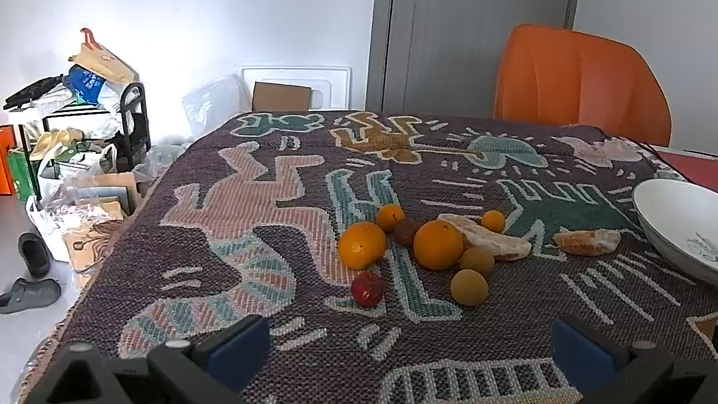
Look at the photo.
Prompt: Looking at the picture, what's the actual width of the yellow fruit at pixel (363,244) in centimeters? Roughly is fine. Leave out the unit.
Response: 4

Prompt: How far should the jaws open to grab the brown fruit at pixel (469,287) in centimeters? Roughly is fine. Leave out the unit.
Response: 3

Prompt: Where along the depth axis is the yellow fruit at pixel (363,244), counting from the camera in centimeters? Roughly is fine. Leave out the unit.
Response: 34

Prompt: Pick the farther one: the red fruit at pixel (366,287) or the white plate at pixel (697,227).
Response: white plate

